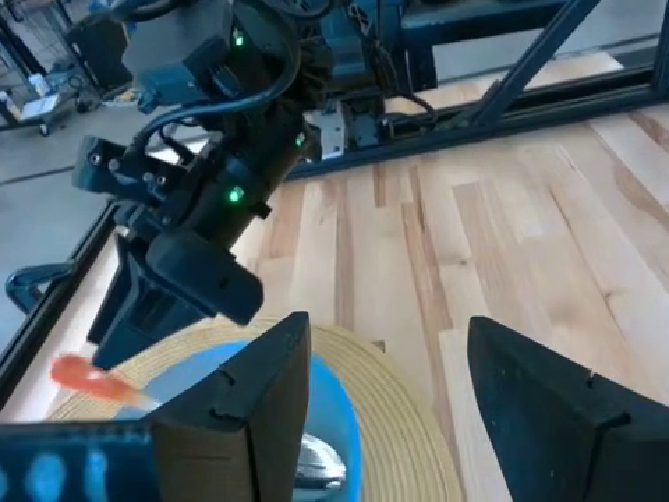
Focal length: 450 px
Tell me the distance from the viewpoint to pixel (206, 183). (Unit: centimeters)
24.7cm
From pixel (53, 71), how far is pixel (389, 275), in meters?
4.263m
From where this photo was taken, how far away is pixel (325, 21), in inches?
18.1in
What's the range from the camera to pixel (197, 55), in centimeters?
21.6cm
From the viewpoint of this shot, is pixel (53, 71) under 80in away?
No
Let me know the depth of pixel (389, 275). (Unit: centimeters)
41.9cm
